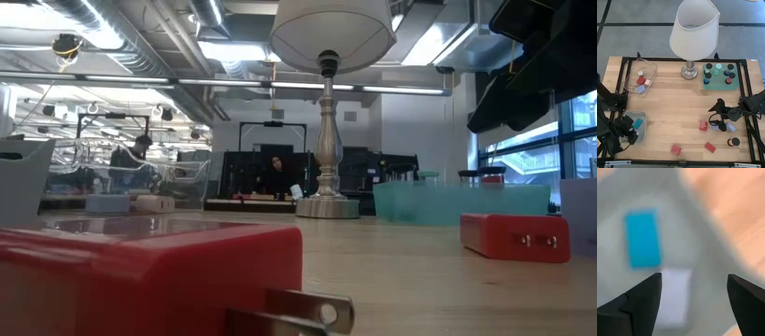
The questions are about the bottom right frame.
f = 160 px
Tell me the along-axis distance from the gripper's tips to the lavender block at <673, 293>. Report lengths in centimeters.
7.7
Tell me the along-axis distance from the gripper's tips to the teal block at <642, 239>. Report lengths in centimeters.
7.5
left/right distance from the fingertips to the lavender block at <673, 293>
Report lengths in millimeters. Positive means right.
-17
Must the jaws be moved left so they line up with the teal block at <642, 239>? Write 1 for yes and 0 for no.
1
